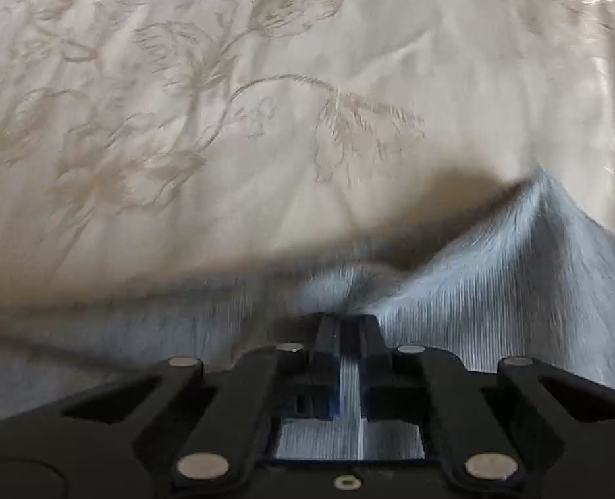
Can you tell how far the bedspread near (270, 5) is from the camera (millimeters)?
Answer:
223 mm
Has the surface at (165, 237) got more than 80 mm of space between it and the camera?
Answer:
yes
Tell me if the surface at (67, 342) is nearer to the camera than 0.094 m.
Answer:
no
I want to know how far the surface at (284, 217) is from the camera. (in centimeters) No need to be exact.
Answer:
19 cm
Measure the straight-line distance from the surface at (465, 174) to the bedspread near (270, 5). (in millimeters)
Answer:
131 mm
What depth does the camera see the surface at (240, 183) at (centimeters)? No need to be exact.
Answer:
19 cm
